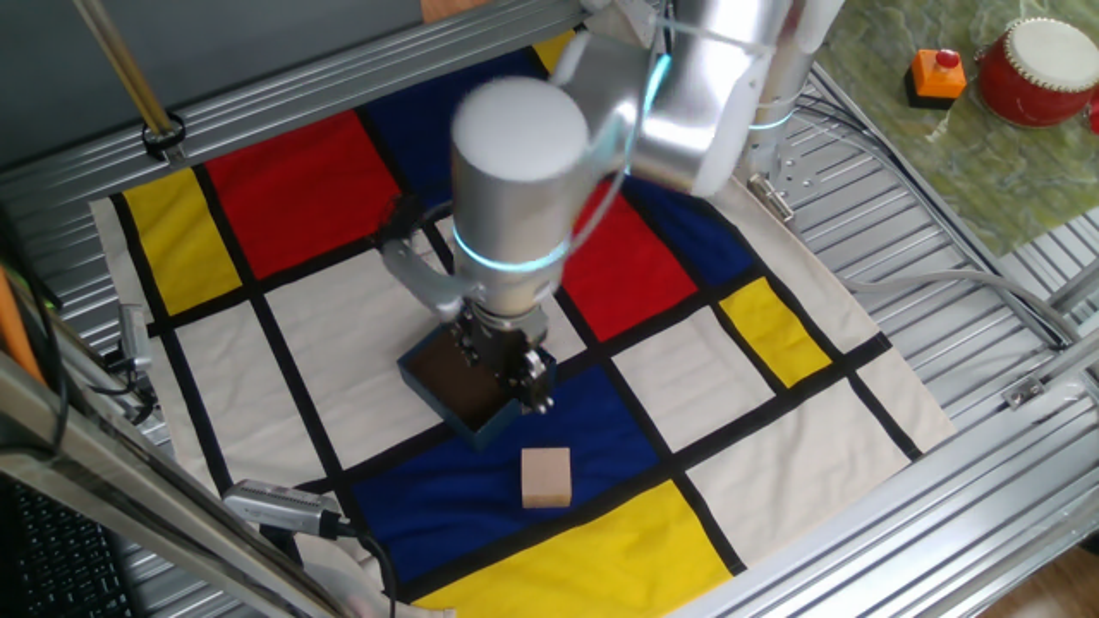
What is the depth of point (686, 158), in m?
0.621
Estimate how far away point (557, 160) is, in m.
0.525
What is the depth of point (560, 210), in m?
0.577
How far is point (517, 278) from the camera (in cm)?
65.2
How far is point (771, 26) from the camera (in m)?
0.596
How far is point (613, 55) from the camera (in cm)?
62.4
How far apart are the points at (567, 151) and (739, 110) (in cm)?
16.5
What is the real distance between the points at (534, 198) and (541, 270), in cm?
9.6
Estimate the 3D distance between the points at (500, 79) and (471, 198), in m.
0.090
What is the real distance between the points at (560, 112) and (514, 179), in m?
0.054
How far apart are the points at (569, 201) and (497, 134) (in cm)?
8.9
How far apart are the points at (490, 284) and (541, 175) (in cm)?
14.4
